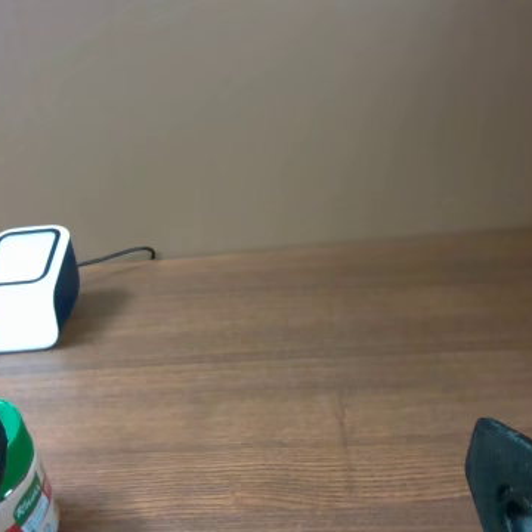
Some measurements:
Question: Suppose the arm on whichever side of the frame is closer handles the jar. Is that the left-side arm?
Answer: Yes.

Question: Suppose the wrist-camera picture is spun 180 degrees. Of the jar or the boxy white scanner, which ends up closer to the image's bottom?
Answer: The boxy white scanner.

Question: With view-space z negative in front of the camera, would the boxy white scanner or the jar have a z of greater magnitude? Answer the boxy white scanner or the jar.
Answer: The boxy white scanner.

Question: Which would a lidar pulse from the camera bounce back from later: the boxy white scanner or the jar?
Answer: The boxy white scanner.

